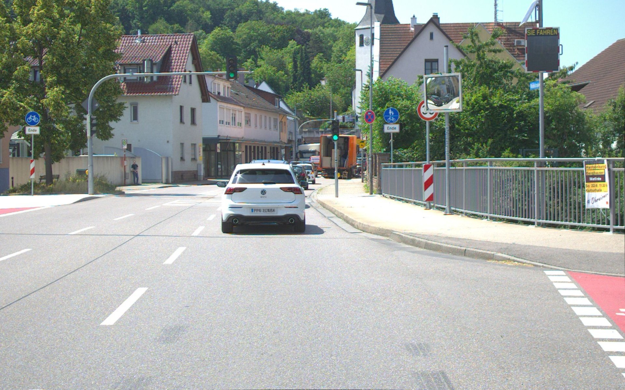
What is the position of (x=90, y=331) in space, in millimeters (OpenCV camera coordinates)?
(-2013, 1278, 10221)

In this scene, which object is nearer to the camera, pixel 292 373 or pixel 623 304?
pixel 292 373

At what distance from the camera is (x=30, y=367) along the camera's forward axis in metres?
8.36

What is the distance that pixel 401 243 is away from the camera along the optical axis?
19.9m

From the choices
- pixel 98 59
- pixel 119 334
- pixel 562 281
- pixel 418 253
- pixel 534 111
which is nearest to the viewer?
pixel 119 334

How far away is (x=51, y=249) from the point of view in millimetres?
19158

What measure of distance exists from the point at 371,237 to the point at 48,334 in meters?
11.8

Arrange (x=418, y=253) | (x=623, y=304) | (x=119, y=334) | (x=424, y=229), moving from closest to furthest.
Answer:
1. (x=119, y=334)
2. (x=623, y=304)
3. (x=418, y=253)
4. (x=424, y=229)

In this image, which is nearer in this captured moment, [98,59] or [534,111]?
[534,111]

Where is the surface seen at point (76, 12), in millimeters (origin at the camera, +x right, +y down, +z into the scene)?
(-10837, -8246, 51643)

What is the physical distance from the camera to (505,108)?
46.0m

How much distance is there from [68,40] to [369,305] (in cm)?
4024

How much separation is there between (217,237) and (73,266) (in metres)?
5.59

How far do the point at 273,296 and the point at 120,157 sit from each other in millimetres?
60662

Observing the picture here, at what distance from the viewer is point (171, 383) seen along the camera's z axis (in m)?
7.91

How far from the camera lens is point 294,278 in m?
14.5

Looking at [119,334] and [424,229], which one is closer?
[119,334]

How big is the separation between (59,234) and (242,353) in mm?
14428

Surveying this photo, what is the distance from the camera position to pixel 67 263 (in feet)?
54.5

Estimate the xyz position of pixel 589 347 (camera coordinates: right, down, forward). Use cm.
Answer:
(235, 131, 940)

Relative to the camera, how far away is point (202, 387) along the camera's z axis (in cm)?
779

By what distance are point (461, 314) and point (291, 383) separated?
3756mm

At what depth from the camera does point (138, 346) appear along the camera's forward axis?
933cm
